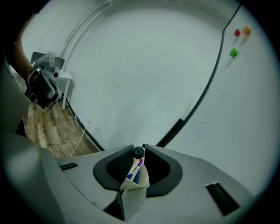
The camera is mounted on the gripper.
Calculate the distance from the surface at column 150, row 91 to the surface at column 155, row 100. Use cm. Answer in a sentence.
The distance of the surface at column 150, row 91 from the surface at column 155, row 100 is about 9 cm.
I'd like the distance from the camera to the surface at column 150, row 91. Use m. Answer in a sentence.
The surface at column 150, row 91 is at a depth of 0.62 m.
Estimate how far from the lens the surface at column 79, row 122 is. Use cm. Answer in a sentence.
Looking through the camera, the surface at column 79, row 122 is about 100 cm away.
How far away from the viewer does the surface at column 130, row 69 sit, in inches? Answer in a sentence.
The surface at column 130, row 69 appears at a camera distance of 26 in.
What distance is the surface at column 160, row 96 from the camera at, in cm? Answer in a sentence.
From the lens, the surface at column 160, row 96 is about 60 cm away.
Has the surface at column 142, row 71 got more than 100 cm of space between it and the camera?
no
